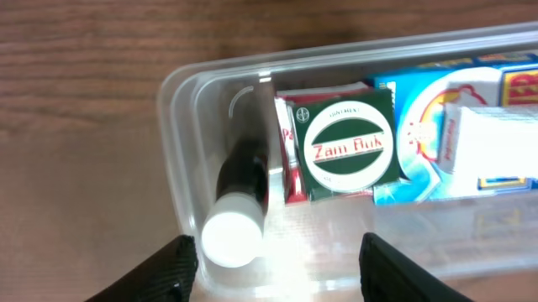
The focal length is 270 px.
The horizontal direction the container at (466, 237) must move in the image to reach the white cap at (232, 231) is left.
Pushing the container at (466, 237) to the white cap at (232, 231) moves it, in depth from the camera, closer
